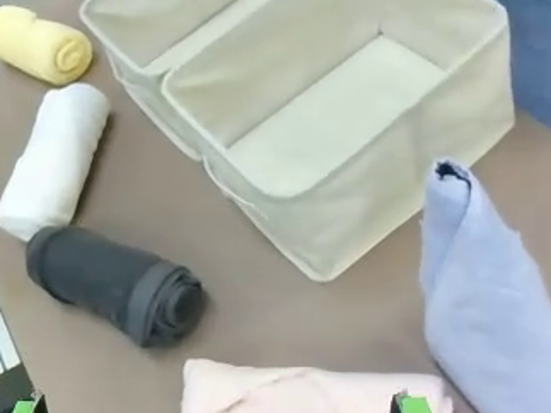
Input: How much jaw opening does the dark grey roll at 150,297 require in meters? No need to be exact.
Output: about 0.07 meters
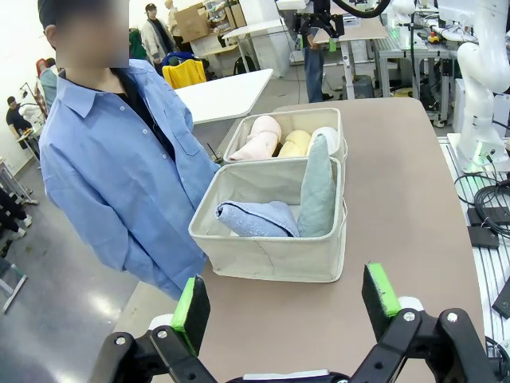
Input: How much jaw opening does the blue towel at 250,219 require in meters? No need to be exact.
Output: about 0.06 meters
